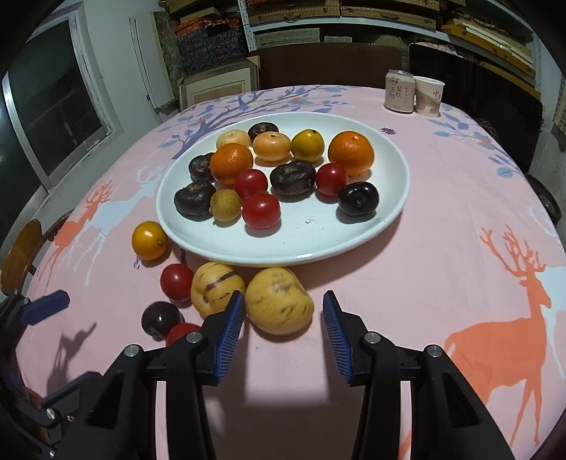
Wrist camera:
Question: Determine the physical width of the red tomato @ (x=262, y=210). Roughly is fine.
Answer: 30 mm

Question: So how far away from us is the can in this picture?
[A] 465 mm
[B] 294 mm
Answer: [B]

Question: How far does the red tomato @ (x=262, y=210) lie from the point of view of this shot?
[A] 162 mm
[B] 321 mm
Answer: [A]

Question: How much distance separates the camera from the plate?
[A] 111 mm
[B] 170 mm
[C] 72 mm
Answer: [B]

